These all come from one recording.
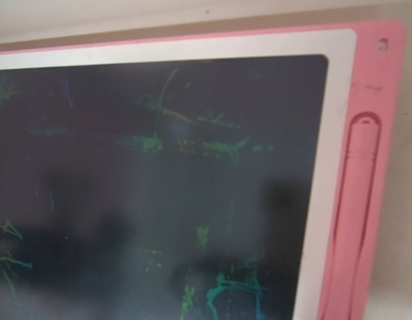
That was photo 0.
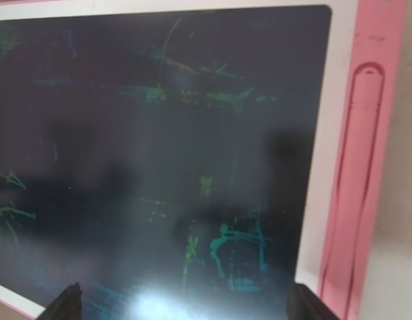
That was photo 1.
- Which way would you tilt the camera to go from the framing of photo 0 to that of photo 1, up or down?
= down
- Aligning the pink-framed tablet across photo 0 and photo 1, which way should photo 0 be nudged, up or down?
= up
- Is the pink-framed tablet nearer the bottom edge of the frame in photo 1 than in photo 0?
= no
